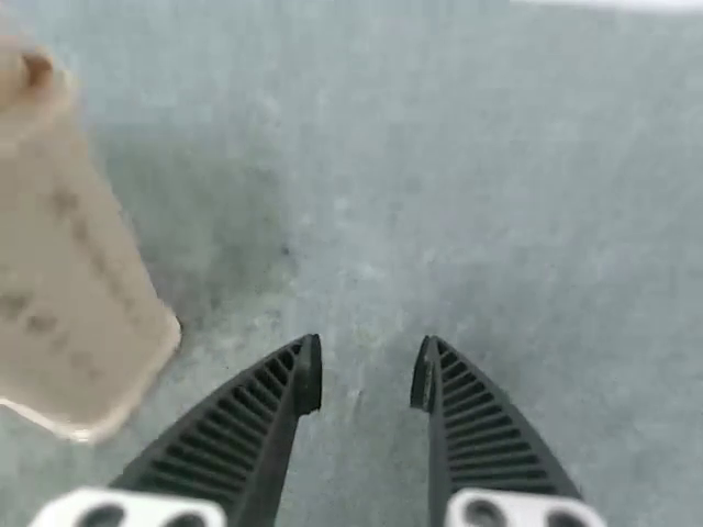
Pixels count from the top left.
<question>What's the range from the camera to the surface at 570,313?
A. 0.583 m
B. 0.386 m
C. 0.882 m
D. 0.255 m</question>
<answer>D.</answer>
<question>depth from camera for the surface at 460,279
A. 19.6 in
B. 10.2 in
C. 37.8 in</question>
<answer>B.</answer>
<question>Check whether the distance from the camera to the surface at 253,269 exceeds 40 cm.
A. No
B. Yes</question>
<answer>A.</answer>
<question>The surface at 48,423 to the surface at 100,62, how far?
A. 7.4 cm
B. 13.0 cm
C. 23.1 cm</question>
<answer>C.</answer>
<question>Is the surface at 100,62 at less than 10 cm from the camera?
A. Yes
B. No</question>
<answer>B.</answer>
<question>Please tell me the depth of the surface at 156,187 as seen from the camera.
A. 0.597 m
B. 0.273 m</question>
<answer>B.</answer>
